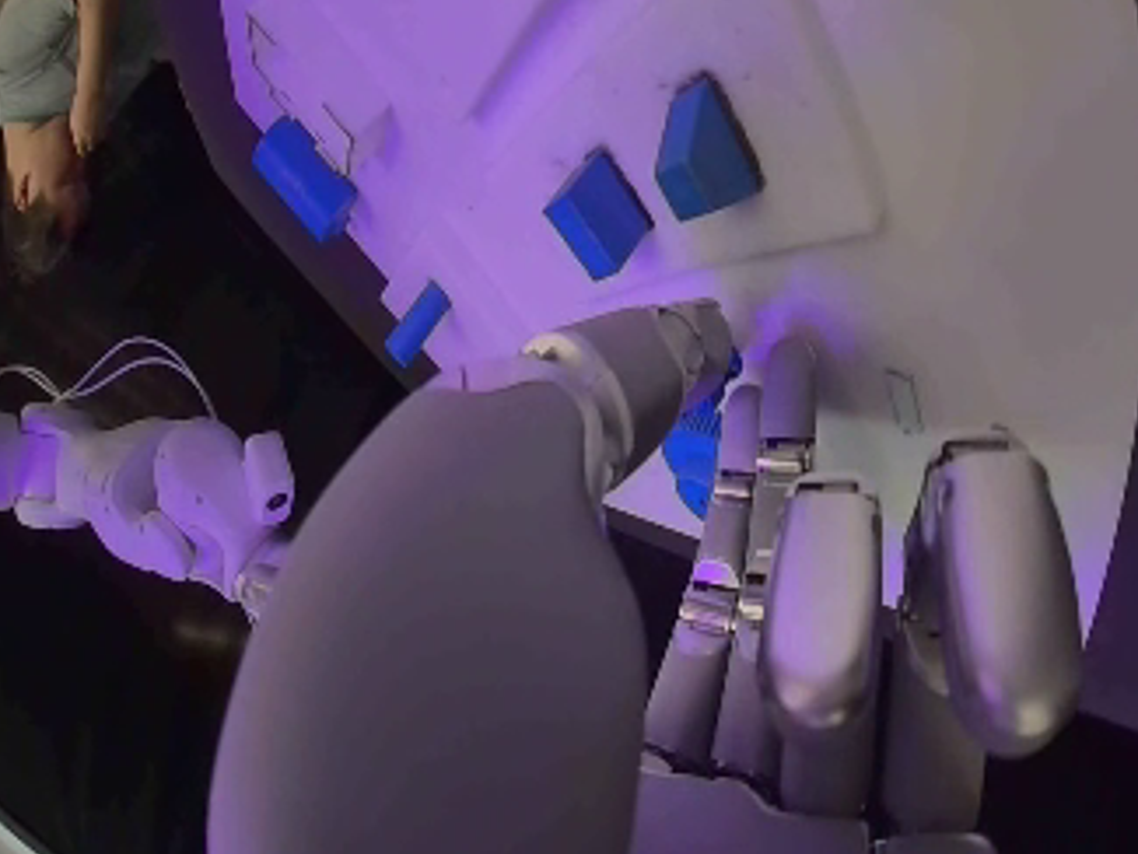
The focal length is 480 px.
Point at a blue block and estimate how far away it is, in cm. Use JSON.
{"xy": [705, 162], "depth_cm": 7.9}
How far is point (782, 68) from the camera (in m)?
0.068
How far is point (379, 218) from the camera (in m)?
0.241
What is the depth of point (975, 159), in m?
0.062
